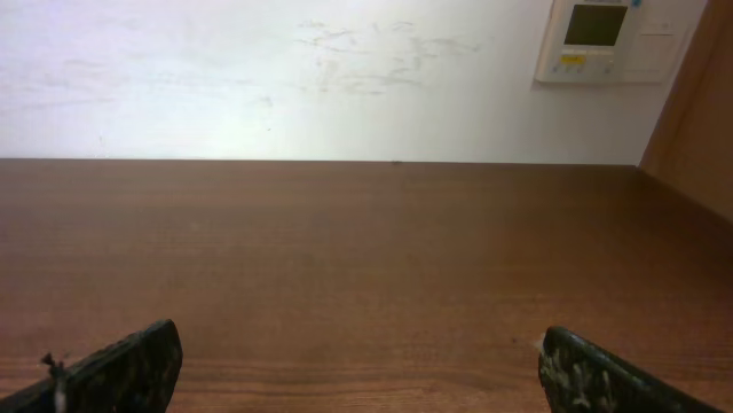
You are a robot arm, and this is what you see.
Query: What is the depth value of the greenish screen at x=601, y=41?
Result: 54.7 cm
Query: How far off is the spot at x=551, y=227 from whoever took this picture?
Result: 47.4 cm
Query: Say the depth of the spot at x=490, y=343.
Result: 31.0 cm
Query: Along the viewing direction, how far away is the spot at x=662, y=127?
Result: 62.2 cm
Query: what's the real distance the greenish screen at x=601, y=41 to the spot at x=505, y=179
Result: 24.3 cm
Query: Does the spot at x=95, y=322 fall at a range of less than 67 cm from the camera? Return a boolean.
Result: true
